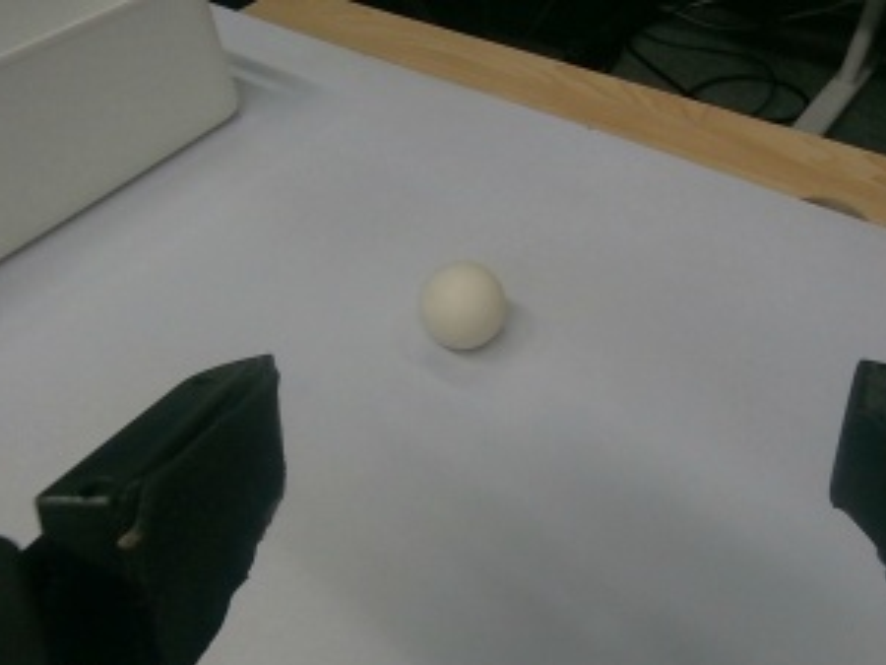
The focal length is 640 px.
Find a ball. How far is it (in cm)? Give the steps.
Position in the image: (465, 305)
Opposite edges: (420, 305), (509, 305)
Size in pixels = 509 - 420 = 89 px
Real size ≈ 4.0 cm
Distance = focal length × real size / size in pixels = 640 × 4.0 / 89 = 28.8 cm
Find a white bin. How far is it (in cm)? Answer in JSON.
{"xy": [31, 119], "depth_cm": 33.5}
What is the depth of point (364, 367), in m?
0.305
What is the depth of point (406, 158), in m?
0.407
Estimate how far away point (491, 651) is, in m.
0.226
